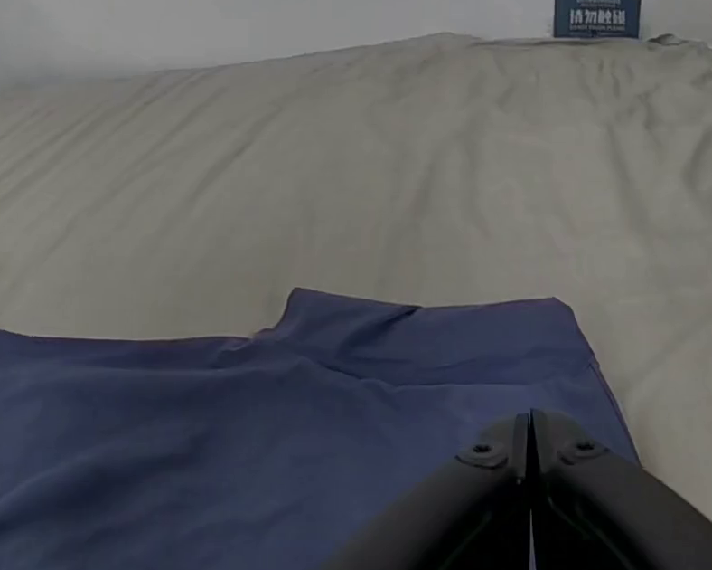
Tell me the distance from the camera to the surface at <173, 90>. A rough figure will do.
=> approximately 35 inches
Give me the depth of the surface at <513, 16>. A rough figure will do.
=> approximately 34 inches
The surface at <690, 350> and the surface at <195, 439>: which one is nearer to the camera?
=> the surface at <690, 350>
Report the depth value at the surface at <575, 158>. A rough figure will do.
=> approximately 18 inches
Between the surface at <428, 287> and the surface at <473, 347>, which is further from where the shot was taken?
=> the surface at <428, 287>
